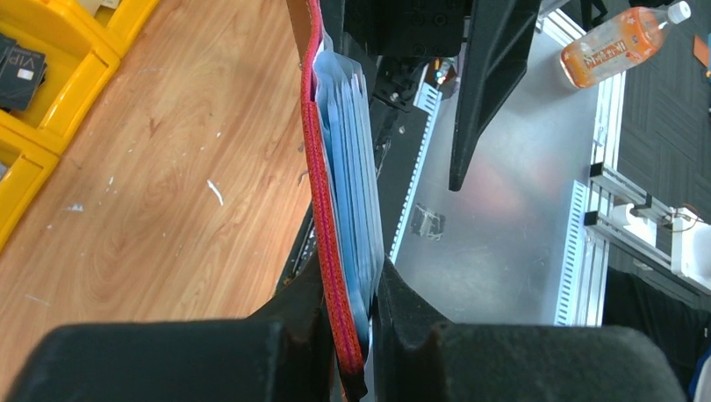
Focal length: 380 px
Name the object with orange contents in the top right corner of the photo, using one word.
Bottle
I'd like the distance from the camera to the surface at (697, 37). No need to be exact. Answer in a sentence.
The surface at (697, 37) appears at a camera distance of 317 centimeters.
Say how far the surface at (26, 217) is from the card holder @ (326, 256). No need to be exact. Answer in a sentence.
Taking depth into account, the surface at (26, 217) and the card holder @ (326, 256) are 43 centimeters apart.
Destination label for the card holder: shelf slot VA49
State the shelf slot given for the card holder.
Shelf slot VA49
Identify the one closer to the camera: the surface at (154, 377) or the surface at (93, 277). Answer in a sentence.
Of the surface at (154, 377) and the surface at (93, 277), the lower depth value goes to the surface at (154, 377).
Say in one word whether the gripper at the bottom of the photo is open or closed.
Closed
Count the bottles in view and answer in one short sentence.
There is one bottle.
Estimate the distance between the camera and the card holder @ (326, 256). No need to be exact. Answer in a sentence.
The distance from the camera to the card holder @ (326, 256) comes out to 8 centimeters.
